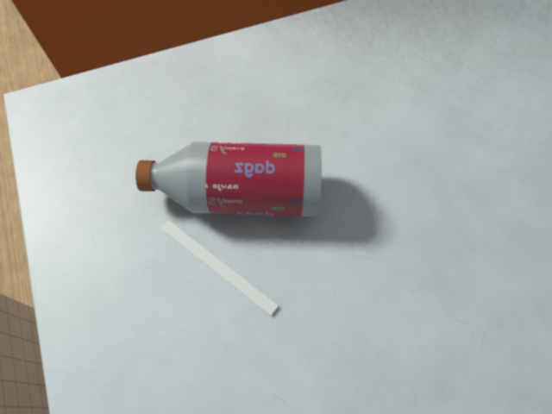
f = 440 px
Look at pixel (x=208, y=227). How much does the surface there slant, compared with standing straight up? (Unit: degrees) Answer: 90
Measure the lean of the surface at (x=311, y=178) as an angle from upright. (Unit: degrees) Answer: 64
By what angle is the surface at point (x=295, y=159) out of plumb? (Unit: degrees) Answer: 85
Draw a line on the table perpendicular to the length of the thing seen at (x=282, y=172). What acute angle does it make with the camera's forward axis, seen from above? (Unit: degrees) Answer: 2
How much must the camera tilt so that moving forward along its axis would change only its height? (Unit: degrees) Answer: 25
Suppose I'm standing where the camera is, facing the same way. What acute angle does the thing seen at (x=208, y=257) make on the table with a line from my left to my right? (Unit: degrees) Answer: 38
